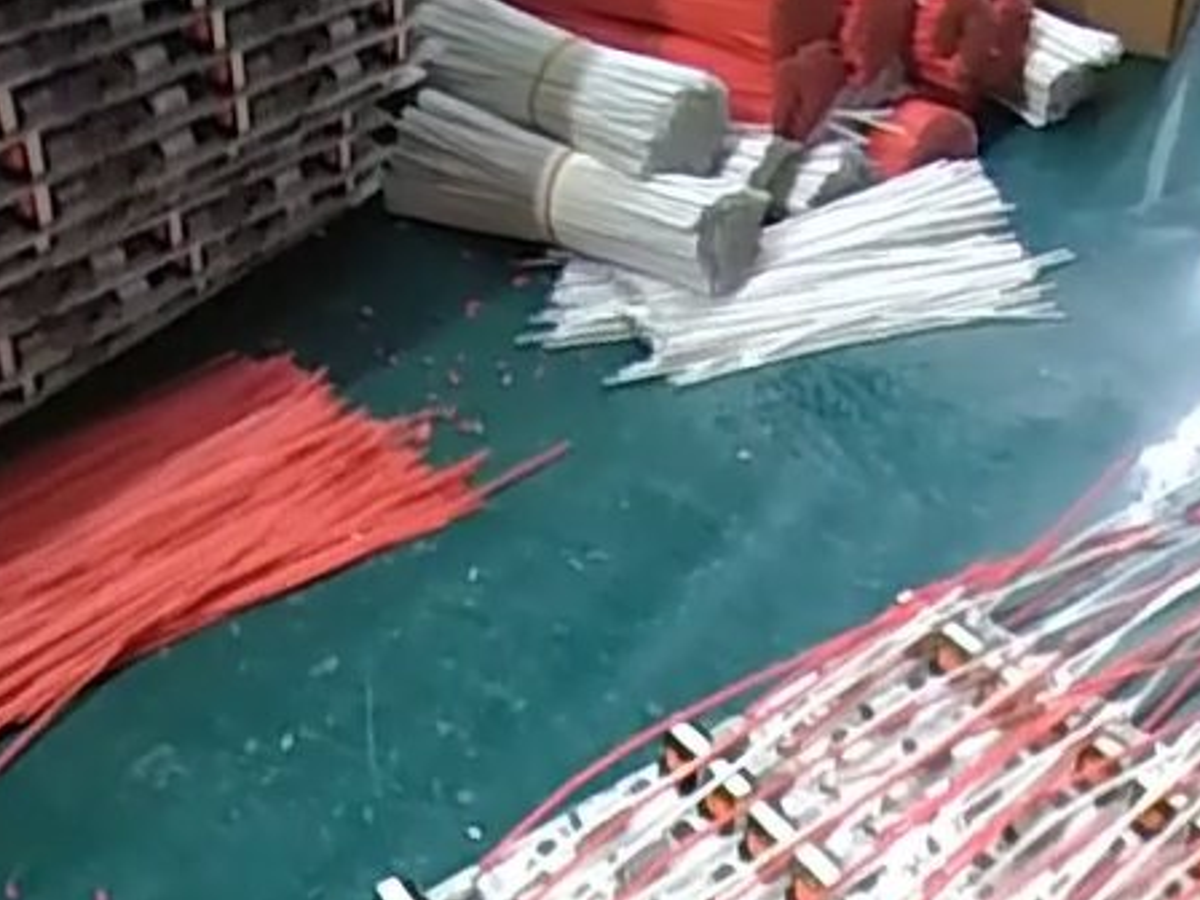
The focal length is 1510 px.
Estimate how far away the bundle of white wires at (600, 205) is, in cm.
54.3
